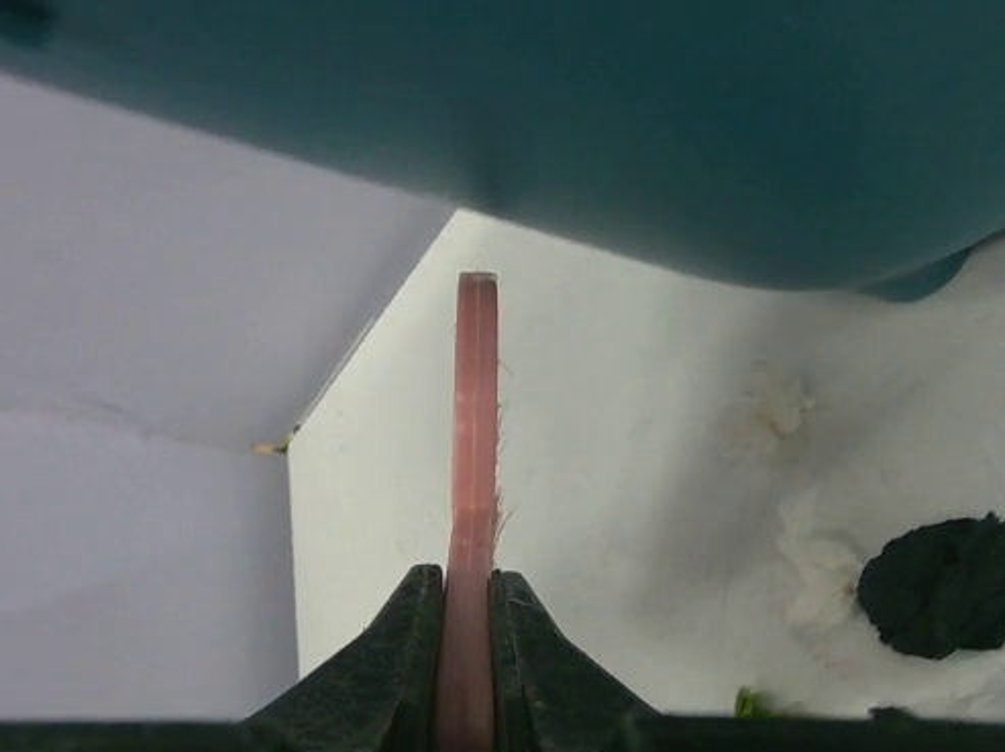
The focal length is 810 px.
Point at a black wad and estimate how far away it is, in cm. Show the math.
Position in the image: (955, 581)
Endpoints: (947, 520), (970, 648)
Size in pixels = √((970 − 947)² + (648 − 520)²) = 130 px
Real size ≈ 3.5 cm
Distance = focal length × real size / size in pixels = 810 × 3.5 / 130 = 21.8 cm
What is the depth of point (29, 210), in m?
0.507
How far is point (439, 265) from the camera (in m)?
0.547
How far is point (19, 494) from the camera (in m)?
0.655
